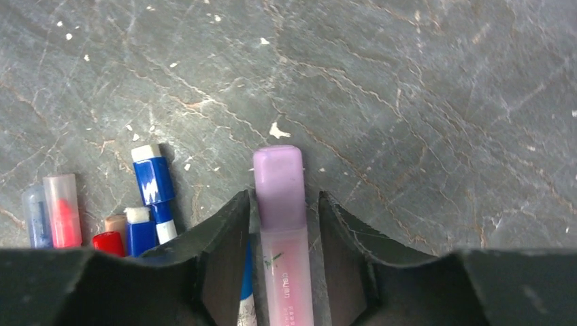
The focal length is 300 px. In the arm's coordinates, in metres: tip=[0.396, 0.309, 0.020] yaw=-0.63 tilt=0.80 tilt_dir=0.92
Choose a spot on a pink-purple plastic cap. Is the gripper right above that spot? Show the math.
Pink-purple plastic cap: pixel (277, 159)
Spot straight below the gripper: (283, 196)
Error right in the picture ≈ -0.003 m
Error up in the picture ≈ 0.020 m
Picture right, in the arm's axes = (cos(yaw), sin(yaw)) = (cos(-0.63), sin(-0.63)) = (0.808, -0.589)
Picture up, in the arm's axes = (-sin(yaw), cos(yaw)) = (0.589, 0.808)
Move = error right × picture right + error up × picture up = -0.003 × (0.808, -0.589) + 0.020 × (0.589, 0.808) = (0.009, 0.018) m
New position = tip + move = (0.396, 0.309) + (0.009, 0.018) = (0.405, 0.327) m
Distance to move = √(0.009² + 0.018²) = 0.02012 m
Lined up (within 0.02 m)? 0.02012 ≥ 0.02, so no
